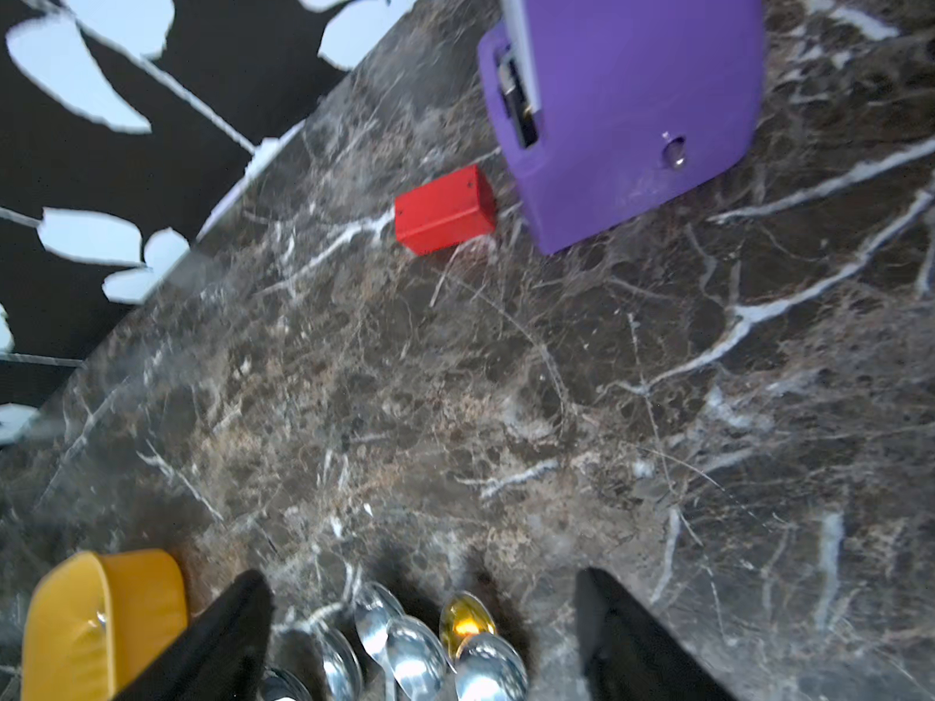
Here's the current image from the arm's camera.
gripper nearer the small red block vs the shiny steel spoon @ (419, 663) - the shiny steel spoon
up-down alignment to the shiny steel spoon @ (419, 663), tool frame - down 15 cm
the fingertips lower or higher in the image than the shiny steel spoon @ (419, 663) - higher
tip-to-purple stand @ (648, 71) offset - right 8 cm, up 11 cm, forward 10 cm
